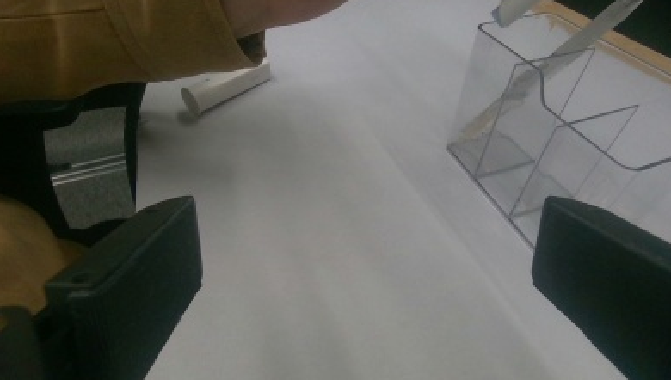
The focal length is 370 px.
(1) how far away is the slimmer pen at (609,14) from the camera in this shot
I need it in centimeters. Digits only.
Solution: 21.6
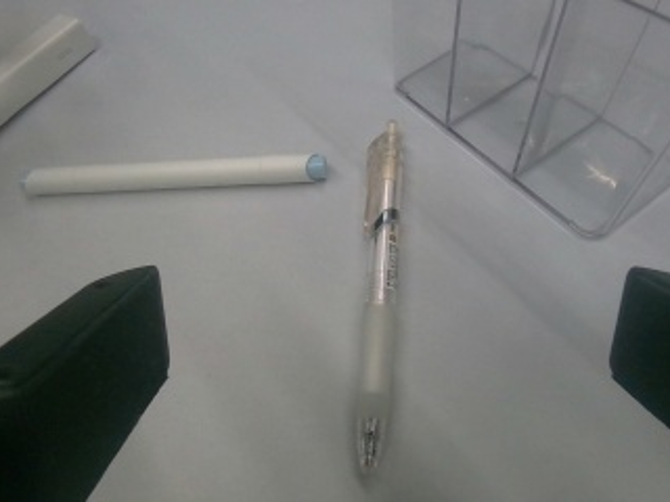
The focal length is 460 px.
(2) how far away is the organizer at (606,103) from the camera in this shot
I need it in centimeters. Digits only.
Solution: 13.5
